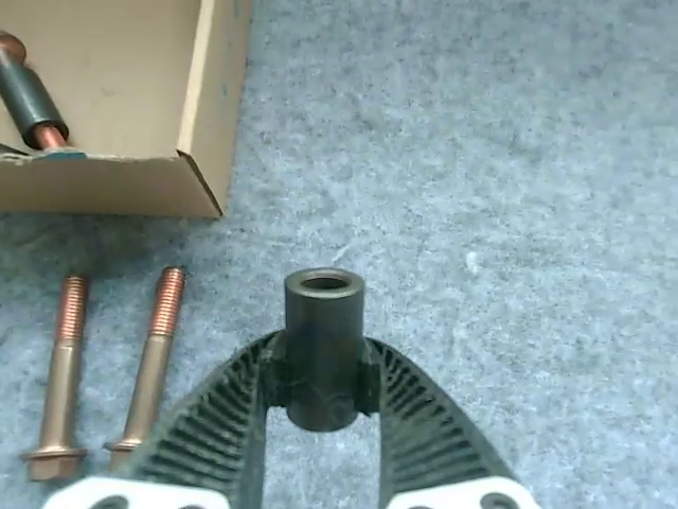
<question>i need the depth for the spot at pixel x=221, y=416</question>
<answer>92 millimetres</answer>
<question>I need the actual distance from the spot at pixel x=254, y=320 to the spot at pixel x=54, y=277, not the on-screen one.</question>
<answer>85 millimetres</answer>
<question>Is the spot at pixel x=54, y=277 or is the spot at pixel x=245, y=357 the farther one from the camera?</question>
<answer>the spot at pixel x=54, y=277</answer>
<question>How far does the camera sit from the spot at pixel x=254, y=320?</question>
<answer>191 millimetres</answer>
<question>From where this photo was taken, how far away is the spot at pixel x=413, y=199?</question>
<answer>211 millimetres</answer>
<question>How far from the camera would you say the spot at pixel x=164, y=144 is?</question>
<answer>216 millimetres</answer>
<question>what depth is the spot at pixel x=48, y=118 at</question>
<answer>202 millimetres</answer>
